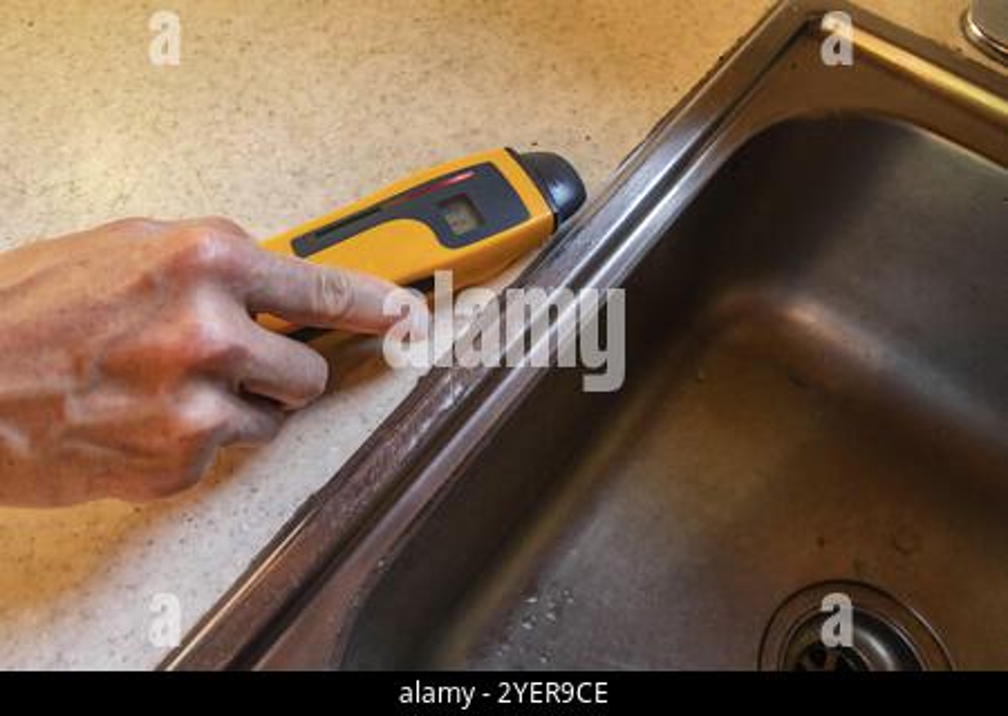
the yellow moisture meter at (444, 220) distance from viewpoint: 0.740 m
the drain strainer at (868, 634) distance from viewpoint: 0.802 m
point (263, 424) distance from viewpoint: 0.698 m
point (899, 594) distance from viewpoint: 0.807 m
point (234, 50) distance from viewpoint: 0.856 m
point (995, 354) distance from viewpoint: 0.836 m
